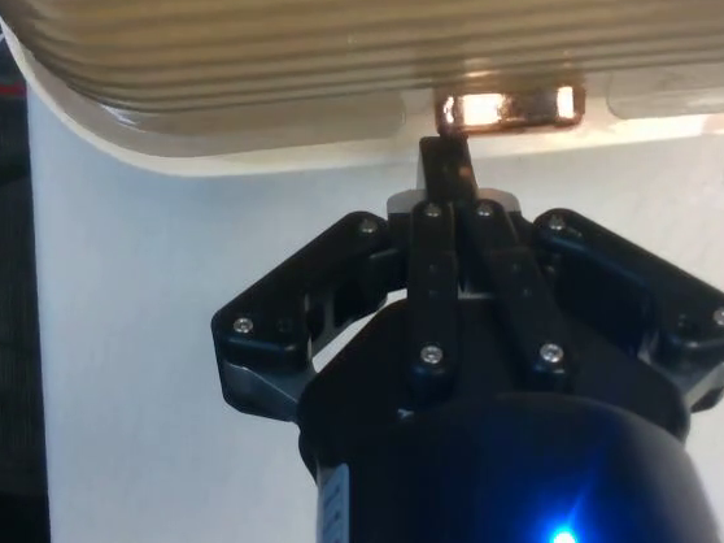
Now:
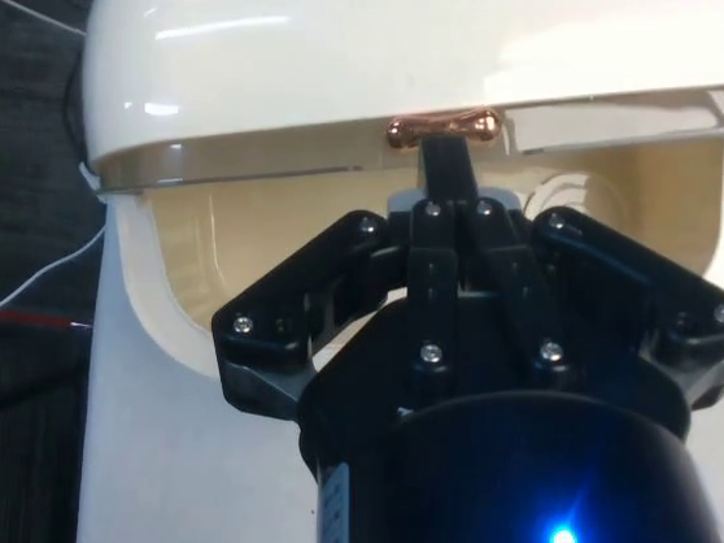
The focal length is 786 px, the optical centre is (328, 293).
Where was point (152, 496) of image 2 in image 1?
[123, 319]
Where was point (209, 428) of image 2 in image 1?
[183, 239]
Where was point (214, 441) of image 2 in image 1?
[191, 254]
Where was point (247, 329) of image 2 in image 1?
moved
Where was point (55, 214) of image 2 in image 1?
out of view
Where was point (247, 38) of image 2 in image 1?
out of view
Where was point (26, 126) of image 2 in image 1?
out of view
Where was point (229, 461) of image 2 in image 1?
[210, 279]
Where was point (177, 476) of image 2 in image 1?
[149, 295]
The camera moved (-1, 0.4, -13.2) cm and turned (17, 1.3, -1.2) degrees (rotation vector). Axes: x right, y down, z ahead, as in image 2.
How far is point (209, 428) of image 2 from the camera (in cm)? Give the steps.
Same point in image 1: (183, 239)
Lens distortion: small
With the camera's turn undone = (183, 239) rotated by (-17, -1.3, 1.2) degrees = (159, 472)
Parallax in x = 159 - 209 = -50 px
Pixels from centre = 159 - 328 = -169 px
Depth = (focal length * move right - pixels from centre * move ahead) / parallax = (786 * (-1) - (-169) * (-13.2)) / (-50) = (-786 - 2230.8) / (-50) = -3016.8 / (-50) = 60.3 cm
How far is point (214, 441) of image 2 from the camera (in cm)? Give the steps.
Same point in image 1: (191, 254)
Lens distortion: small
With the camera's turn undone = (191, 254) rotated by (-17, -1.3, 1.2) degrees = (166, 488)
Parallax in x = 166 - 214 = -48 px
Pixels from centre = 166 - 328 = -162 px
Depth = (focal length * move right - pixels from centre * move ahead) / parallax = (786 * (-1) - (-162) * (-13.2)) / (-48) = (-786 - 2138.4) / (-48) = -2924.4 / (-48) = 60.9 cm
